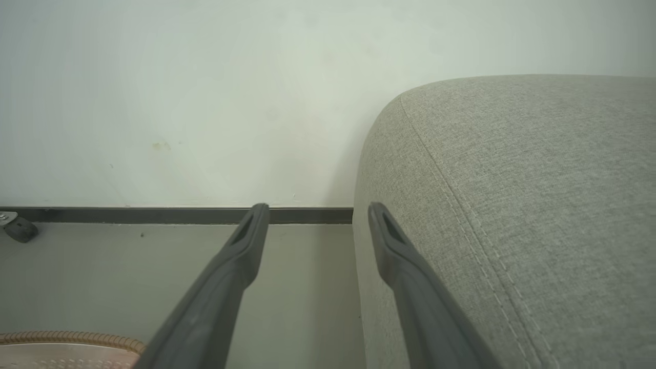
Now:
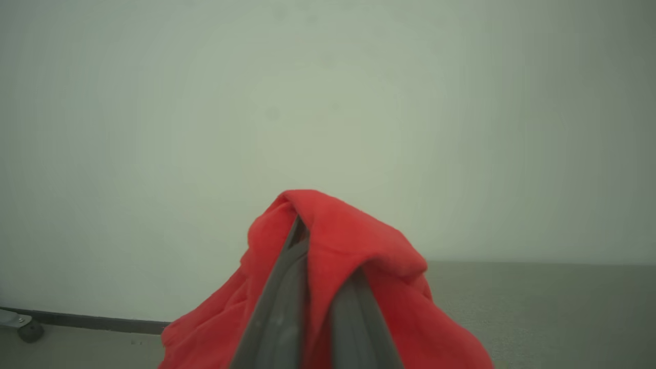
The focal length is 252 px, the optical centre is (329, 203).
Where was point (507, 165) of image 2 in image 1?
out of view
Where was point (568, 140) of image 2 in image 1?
out of view
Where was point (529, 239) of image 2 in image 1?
out of view
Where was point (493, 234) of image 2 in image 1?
out of view
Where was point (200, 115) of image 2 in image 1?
out of view
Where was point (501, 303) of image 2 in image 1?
out of view
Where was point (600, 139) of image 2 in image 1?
out of view
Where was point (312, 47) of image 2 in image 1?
out of view
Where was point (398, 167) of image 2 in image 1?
out of view
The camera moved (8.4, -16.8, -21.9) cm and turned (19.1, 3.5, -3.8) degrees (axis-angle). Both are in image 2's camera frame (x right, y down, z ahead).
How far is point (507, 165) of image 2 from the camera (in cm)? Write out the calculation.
In image 1: out of view, so can't triangulate
Estimated depth ≈ 51.2 cm
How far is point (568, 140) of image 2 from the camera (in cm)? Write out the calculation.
In image 1: out of view, so can't triangulate
Estimated depth ≈ 48.3 cm
